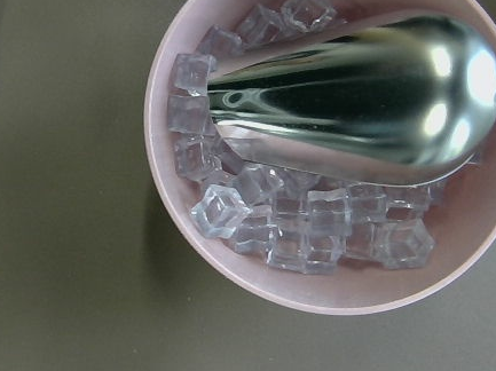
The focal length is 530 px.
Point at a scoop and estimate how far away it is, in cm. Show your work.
Location: (392, 102)
Opposite edges: (374, 27), (413, 183)
Size in pixels = sqrt((413 - 374)^2 + (183 - 27)^2) = 161 px
Actual size ≈ 8.4 cm
Depth = focal length * actual size / size in pixels = 530 * 8.4 / 161 = 27.7 cm
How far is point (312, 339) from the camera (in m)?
0.354
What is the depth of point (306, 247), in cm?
31.2
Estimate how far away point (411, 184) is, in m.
0.284
